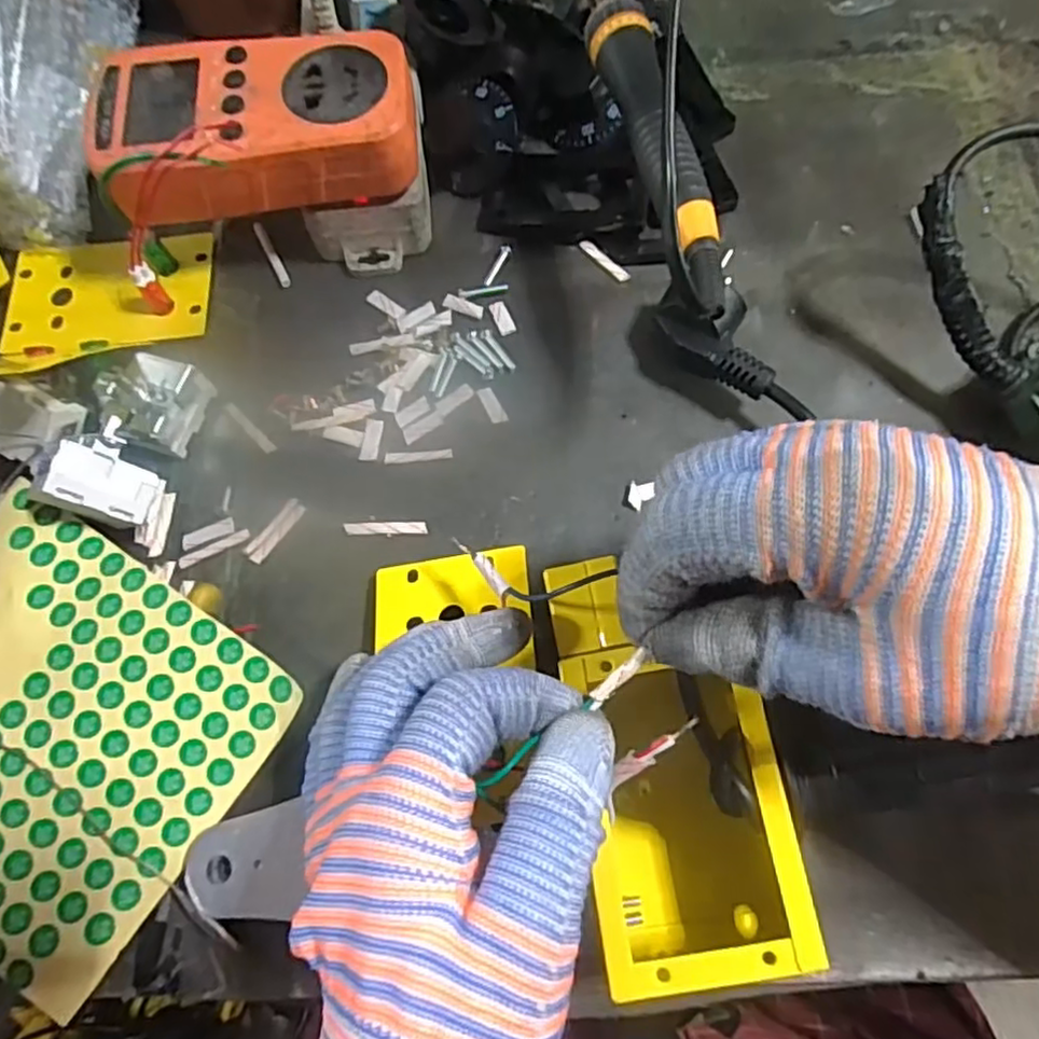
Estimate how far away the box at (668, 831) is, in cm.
24.0
